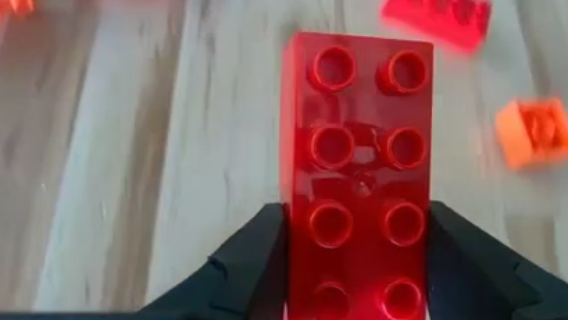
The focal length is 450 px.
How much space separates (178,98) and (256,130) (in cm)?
4.1

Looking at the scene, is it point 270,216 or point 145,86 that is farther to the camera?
point 145,86

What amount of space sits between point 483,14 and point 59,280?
0.847 feet

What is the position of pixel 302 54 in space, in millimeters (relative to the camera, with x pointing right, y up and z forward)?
(4, 22, 94)

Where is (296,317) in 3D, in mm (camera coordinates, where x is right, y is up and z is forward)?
(3, -33, 94)

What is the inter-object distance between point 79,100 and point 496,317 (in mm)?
207

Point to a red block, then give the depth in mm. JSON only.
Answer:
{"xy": [360, 159], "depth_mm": 95}

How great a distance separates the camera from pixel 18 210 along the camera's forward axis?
0.197 meters

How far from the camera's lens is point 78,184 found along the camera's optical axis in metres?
0.205

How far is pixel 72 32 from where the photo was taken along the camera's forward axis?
23.2 cm

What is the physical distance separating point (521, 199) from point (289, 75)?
189 millimetres

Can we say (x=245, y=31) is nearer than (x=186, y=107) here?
No

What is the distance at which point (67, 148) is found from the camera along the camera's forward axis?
20.9cm

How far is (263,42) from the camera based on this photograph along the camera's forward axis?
24.4cm

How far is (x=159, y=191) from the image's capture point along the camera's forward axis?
0.209 m

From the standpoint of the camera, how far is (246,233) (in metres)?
0.088

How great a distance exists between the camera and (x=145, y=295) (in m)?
0.193

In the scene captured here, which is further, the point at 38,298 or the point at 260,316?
the point at 38,298
